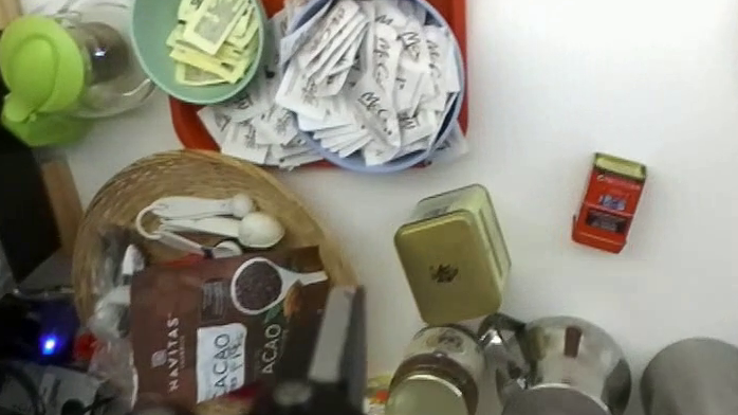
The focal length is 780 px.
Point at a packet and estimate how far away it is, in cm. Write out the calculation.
Position in the image: (227, 311)
Opposite edges: (224, 259), (237, 389)
Span in the image = √((237 - 224)² + (389 - 259)²) = 131 px
Actual span ≈ 11.6 cm
Distance from the camera = focal length × actual span / span in the image = 780 × 11.6 / 131 = 69.1 cm
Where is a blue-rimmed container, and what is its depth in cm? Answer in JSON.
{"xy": [354, 163], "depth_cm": 63.5}
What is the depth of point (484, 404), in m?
0.705
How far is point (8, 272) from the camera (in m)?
0.676
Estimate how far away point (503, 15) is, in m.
0.646
